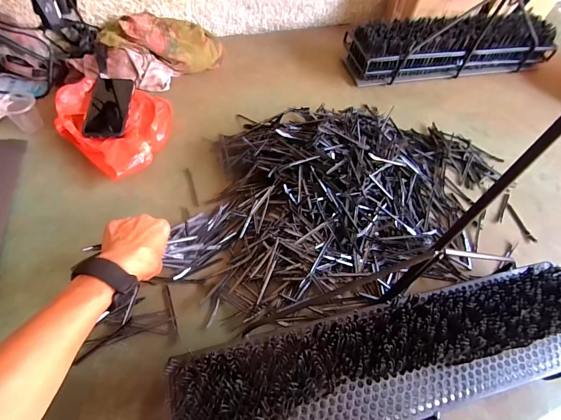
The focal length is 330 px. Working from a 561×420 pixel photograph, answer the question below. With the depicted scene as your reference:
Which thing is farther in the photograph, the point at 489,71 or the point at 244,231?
the point at 489,71

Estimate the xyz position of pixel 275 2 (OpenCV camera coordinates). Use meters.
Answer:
(-0.017, -0.587, 0.926)

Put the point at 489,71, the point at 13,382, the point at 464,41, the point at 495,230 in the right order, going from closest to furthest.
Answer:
the point at 13,382 → the point at 495,230 → the point at 464,41 → the point at 489,71

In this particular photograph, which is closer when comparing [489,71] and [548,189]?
[548,189]

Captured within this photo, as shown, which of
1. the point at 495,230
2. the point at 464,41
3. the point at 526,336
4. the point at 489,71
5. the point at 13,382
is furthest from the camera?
the point at 489,71

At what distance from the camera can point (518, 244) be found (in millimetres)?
633

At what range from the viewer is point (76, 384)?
1.442ft

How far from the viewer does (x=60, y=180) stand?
631 mm

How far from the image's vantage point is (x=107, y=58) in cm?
73.1

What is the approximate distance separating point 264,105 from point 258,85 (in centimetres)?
7.1

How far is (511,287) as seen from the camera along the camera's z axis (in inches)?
18.12

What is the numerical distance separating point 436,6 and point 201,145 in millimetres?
743

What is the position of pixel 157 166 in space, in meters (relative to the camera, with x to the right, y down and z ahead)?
(-0.251, -0.089, 0.669)

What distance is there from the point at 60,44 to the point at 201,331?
2.716 ft

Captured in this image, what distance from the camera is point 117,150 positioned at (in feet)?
2.042

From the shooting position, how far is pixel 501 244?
0.635 metres

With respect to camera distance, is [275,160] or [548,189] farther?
[548,189]

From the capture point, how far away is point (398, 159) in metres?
0.663

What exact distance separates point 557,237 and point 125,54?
0.988 meters

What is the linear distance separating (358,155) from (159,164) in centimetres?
39.5

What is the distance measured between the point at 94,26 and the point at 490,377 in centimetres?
108.8

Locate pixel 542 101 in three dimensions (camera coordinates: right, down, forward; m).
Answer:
(0.634, -0.263, 0.803)

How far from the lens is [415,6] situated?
88.9 cm
